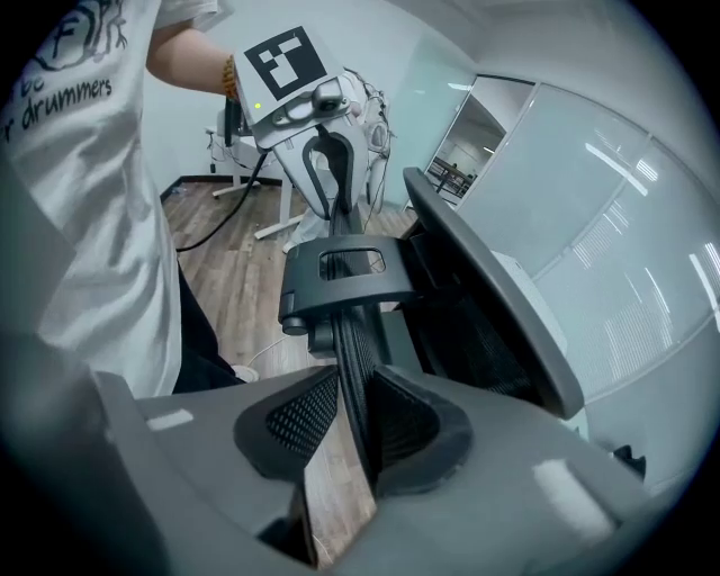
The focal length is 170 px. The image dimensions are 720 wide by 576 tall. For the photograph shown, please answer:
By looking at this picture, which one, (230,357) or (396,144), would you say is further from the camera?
(396,144)

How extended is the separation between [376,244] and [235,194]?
8.100ft

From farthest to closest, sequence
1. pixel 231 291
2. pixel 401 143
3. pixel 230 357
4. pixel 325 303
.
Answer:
pixel 401 143 > pixel 231 291 > pixel 230 357 > pixel 325 303

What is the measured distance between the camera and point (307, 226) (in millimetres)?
1316

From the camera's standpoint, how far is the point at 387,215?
2.599 metres

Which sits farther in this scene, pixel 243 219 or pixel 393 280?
pixel 243 219

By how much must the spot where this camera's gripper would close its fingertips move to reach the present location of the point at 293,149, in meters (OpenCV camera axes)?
(-0.062, -0.194, 0.035)

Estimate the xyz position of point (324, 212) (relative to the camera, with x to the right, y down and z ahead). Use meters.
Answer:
(-0.041, -0.087, 0.191)

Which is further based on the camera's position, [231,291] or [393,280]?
[231,291]

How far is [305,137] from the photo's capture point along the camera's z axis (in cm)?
14.0

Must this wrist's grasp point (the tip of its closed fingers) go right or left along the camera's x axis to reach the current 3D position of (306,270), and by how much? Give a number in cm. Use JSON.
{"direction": "left", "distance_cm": 3.4}

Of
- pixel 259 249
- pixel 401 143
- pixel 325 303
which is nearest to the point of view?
pixel 325 303

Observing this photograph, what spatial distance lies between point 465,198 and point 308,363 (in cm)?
229.7

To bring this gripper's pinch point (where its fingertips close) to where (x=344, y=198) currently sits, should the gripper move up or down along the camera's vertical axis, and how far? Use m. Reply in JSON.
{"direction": "up", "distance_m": 0.158}

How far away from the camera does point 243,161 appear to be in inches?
57.73

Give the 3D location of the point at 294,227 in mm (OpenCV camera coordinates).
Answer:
(-682, -604, 1665)

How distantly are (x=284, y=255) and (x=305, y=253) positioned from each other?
1431 mm

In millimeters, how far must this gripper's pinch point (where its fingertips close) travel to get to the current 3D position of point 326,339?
27

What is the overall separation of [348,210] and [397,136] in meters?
2.535

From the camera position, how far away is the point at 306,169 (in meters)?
0.159

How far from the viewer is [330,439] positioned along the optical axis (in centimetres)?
74.6

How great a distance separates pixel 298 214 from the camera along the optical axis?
181.3cm

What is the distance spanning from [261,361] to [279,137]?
1081 mm

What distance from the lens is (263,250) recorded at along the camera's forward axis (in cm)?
136.9

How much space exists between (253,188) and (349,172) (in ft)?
8.321

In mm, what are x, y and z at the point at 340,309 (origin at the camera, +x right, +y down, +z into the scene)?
(-14, 18, 126)

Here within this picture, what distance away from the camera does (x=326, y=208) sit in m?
0.190
